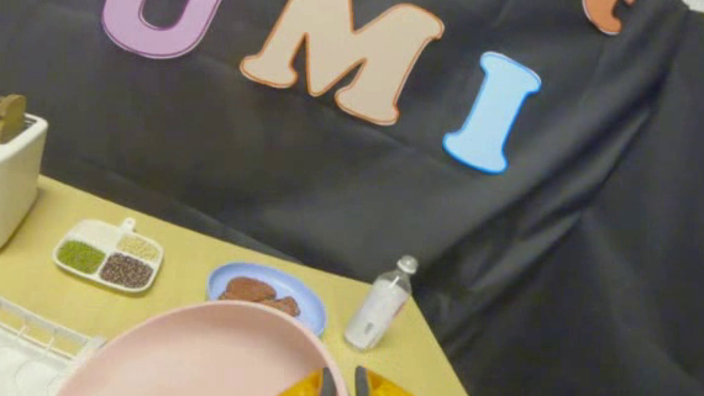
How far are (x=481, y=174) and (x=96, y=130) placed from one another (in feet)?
2.971

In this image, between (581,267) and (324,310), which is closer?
(324,310)

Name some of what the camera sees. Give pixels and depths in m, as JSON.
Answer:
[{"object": "small bottle", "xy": [381, 305], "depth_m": 0.617}, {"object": "blue plate", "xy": [267, 292], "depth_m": 0.664}, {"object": "wooden table", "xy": [47, 299], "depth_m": 0.424}]

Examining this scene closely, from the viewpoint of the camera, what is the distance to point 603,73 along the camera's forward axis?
3.061 ft

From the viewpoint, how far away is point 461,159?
36.78 inches

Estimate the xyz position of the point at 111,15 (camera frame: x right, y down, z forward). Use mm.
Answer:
(-513, -460, 674)

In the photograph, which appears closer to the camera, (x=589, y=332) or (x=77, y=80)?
(x=77, y=80)

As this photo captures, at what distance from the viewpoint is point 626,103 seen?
91.8cm

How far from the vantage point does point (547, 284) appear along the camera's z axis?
106.1cm

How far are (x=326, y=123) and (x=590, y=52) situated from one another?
0.763 metres

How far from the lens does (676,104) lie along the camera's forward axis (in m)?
0.907

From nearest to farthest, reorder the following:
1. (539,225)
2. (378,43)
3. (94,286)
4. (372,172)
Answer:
(94,286) → (378,43) → (372,172) → (539,225)

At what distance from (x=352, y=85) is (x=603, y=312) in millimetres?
911

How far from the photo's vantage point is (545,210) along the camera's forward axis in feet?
3.288

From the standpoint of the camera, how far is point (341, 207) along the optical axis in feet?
3.020

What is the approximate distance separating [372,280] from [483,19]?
77.3 cm

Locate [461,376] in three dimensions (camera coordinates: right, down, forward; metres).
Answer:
(0.349, 0.648, 1.135)

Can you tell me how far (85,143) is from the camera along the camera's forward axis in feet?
2.502
